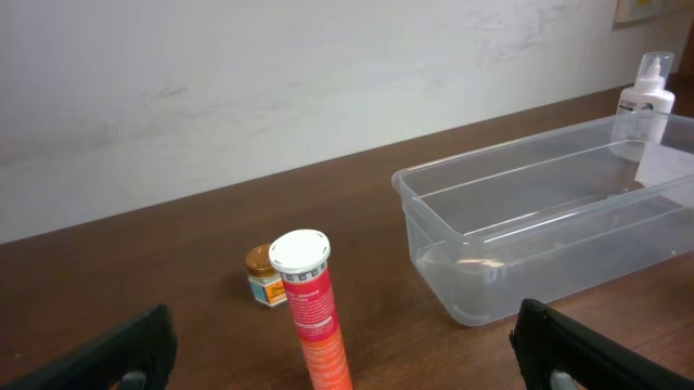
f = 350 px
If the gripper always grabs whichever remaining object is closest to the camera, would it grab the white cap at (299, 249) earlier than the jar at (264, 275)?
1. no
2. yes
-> 2
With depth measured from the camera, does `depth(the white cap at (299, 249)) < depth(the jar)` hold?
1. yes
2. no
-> 1
